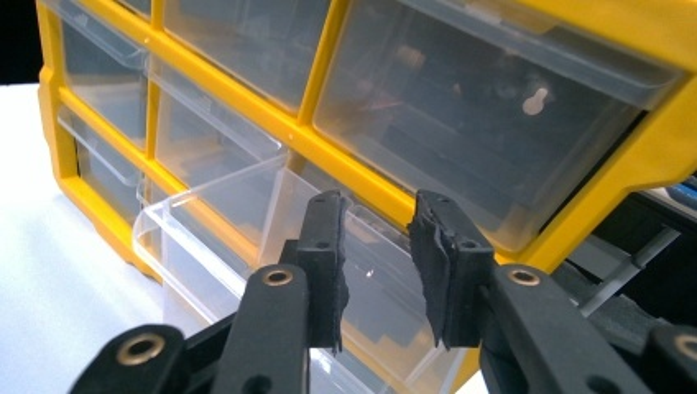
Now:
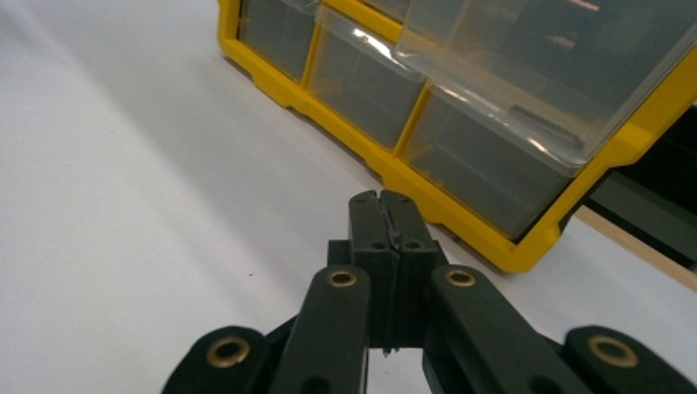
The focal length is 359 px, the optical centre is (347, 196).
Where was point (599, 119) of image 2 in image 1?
[401, 360]
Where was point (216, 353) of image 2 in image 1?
on the gripper
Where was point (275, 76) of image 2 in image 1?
[115, 230]
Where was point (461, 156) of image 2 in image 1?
hidden
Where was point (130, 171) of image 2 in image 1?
out of view
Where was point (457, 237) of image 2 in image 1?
out of view
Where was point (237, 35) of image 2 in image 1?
[78, 171]
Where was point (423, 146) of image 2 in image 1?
hidden
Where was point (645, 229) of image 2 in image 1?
hidden
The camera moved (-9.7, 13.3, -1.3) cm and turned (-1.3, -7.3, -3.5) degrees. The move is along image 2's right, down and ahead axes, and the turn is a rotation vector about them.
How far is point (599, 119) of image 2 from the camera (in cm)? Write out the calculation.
Match in image 1: (401, 360)
Lens distortion: small
Without the rotation = (401, 360) rotated by (1.3, 7.3, 3.5) degrees = (438, 359)
Disparity in y = 359 - 119 = 240 px
Pixels from centre = 359 - 196 = 163 px
Depth = (focal length * move down - pixels from centre * move ahead) / disparity = (359 * 13.3 - 163 * (-1.3)) / 240 = (4774.7 - (-211.9)) / 240 = 4986.6 / 240 = 20.8 cm
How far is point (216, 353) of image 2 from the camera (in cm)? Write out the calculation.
Match in image 1: it moves with the camera, so can't triangulate
Depth: about 5.6 cm
